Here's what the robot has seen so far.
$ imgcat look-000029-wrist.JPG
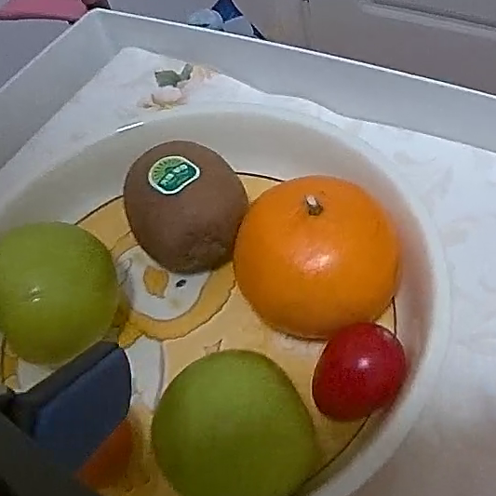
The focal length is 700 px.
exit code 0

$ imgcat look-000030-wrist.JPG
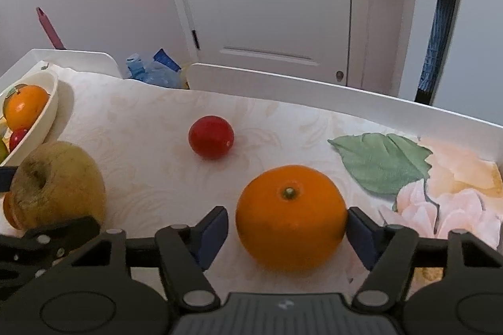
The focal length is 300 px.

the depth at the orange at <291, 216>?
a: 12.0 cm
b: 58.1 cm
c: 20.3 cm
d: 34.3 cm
a
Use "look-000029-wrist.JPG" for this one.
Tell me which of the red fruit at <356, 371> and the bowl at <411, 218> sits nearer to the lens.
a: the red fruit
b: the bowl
a
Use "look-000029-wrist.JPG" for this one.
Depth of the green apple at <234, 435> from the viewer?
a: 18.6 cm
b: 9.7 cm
a
